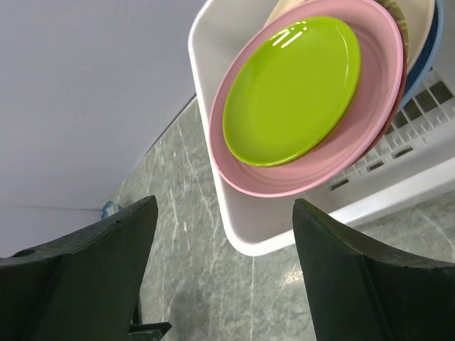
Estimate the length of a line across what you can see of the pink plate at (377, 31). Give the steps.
Actual size ≈ 18.8 cm
Opposite edges: (224, 178), (388, 14)
Size in pixels = √((388 - 224)² + (178 - 14)²) = 232 px
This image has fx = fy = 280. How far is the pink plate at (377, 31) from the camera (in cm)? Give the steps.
Depth = focal length · actual size / size in pixels = 280 · 18.8 / 232 = 22.7 cm
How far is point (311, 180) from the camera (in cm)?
22.1
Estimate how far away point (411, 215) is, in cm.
30.5
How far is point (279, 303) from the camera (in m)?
0.412
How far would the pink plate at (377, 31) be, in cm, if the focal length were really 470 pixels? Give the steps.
Depth = focal length · actual size / size in pixels = 470 · 18.8 / 232 = 38.1 cm
